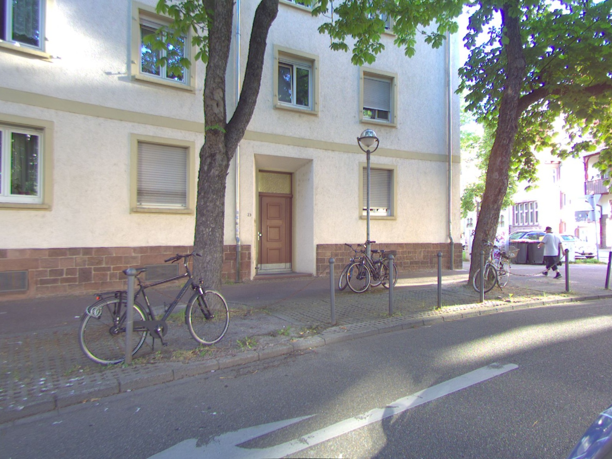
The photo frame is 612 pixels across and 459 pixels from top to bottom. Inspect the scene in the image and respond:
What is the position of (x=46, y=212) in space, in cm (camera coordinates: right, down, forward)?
(-535, -34, 787)

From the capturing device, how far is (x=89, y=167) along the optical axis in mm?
8337

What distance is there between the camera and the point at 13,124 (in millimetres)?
7657

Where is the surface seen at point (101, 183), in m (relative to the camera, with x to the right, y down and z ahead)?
(-4.54, -0.99, 8.48)

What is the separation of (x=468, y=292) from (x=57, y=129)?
9.62 m

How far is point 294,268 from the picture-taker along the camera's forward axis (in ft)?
38.8

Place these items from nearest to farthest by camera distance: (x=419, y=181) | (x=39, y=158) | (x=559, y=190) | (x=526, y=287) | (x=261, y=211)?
(x=39, y=158) < (x=526, y=287) < (x=261, y=211) < (x=419, y=181) < (x=559, y=190)

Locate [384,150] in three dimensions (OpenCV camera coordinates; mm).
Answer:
(2618, -2518, 12561)

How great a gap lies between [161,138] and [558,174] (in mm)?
43139

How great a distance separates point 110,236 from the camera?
8566 mm

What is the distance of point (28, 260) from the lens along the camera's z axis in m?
7.63

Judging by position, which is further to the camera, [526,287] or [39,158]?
[526,287]

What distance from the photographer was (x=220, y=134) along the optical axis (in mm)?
6044

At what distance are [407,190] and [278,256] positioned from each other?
492 cm

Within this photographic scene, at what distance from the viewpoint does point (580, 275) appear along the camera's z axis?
39.5ft

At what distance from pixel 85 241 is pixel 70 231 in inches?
14.1

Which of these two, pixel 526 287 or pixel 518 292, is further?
pixel 526 287

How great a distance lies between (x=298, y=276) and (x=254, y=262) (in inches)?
54.9

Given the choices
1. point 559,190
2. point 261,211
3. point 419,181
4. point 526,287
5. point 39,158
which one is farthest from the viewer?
point 559,190

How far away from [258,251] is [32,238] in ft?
17.9

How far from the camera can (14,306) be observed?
693 centimetres

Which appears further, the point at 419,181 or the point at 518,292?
the point at 419,181

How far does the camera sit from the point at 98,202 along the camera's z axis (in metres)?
8.45
